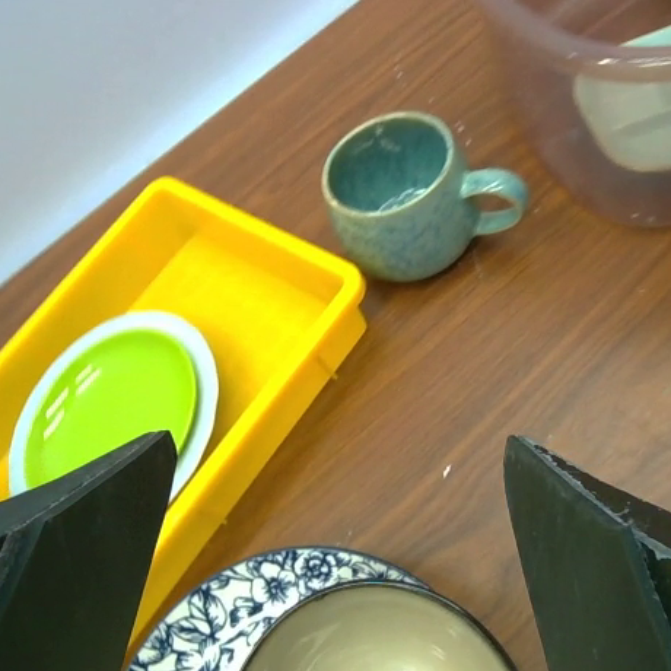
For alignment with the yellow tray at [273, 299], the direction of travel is left.
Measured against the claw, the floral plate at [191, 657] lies left.
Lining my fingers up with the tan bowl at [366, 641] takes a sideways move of 0.008m to the right.
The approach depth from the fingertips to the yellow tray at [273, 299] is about 0.264m.
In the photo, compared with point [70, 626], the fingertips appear higher.
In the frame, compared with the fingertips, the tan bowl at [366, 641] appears lower.
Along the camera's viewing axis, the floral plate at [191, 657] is 0.305m out.
